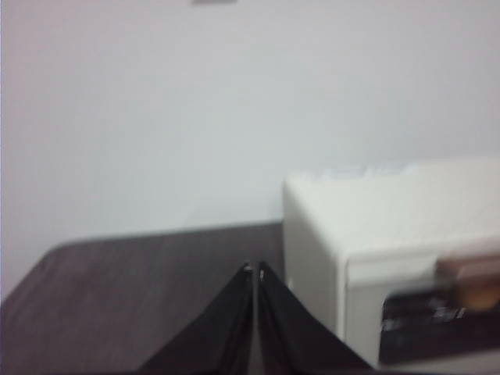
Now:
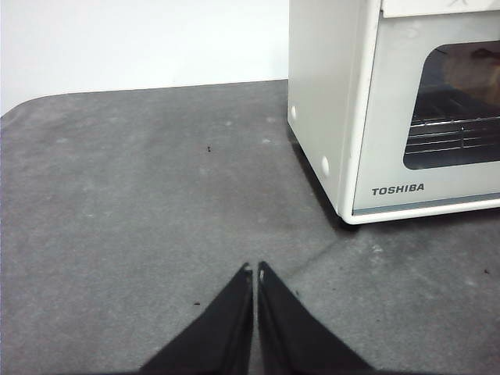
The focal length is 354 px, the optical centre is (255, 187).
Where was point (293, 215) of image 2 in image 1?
out of view
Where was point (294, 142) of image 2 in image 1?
hidden
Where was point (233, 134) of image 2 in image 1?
hidden
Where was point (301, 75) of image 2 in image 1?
[295, 266]
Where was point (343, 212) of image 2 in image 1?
out of view
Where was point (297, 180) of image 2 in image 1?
hidden
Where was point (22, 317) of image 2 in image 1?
out of view
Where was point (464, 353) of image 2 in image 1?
out of view
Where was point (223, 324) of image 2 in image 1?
on the gripper
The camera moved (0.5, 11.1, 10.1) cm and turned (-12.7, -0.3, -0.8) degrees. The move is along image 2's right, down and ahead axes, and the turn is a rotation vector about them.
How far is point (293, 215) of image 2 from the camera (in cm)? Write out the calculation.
In image 1: out of view, so can't triangulate
Estimated depth ≈ 33.5 cm
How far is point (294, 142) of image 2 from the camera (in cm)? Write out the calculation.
In image 1: hidden, so can't triangulate
Estimated depth ≈ 46.4 cm
